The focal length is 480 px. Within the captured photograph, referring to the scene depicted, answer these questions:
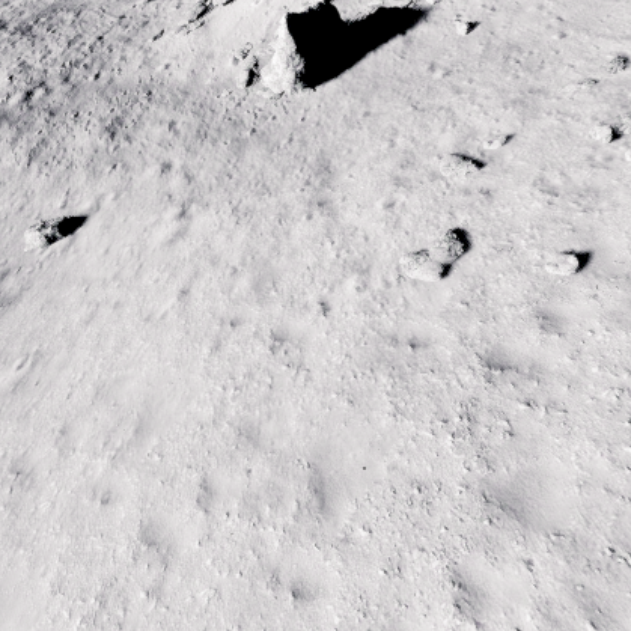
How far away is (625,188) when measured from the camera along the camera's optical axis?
8.49 metres

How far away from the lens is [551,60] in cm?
1302

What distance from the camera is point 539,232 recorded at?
8664mm

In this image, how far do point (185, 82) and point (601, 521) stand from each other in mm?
22599

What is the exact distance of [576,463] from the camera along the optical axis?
18.6ft

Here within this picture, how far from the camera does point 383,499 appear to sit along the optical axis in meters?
6.38

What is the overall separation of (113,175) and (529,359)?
656 inches

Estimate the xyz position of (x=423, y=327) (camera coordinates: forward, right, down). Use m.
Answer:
(8.27, 1.90, 0.23)

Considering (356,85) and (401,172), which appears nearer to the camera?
(401,172)

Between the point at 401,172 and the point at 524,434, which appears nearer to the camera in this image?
the point at 524,434

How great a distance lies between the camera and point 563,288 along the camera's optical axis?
24.9 feet

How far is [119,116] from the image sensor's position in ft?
71.0

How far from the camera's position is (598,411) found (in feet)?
19.6

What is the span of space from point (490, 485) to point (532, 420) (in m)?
1.08

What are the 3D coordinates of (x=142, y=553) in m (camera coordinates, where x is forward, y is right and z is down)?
(7.32, -2.63, 3.65)

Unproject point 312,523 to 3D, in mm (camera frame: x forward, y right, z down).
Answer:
(6546, -27, 2894)

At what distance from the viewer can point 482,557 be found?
17.6ft

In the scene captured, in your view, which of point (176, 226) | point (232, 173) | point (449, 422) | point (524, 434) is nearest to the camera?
point (524, 434)

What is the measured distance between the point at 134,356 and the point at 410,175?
7.74 metres

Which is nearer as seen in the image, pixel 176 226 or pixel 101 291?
pixel 101 291

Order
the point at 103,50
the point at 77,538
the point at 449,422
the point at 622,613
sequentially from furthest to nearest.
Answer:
the point at 103,50
the point at 77,538
the point at 449,422
the point at 622,613

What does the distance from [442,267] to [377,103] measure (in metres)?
8.50

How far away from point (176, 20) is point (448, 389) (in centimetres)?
2753
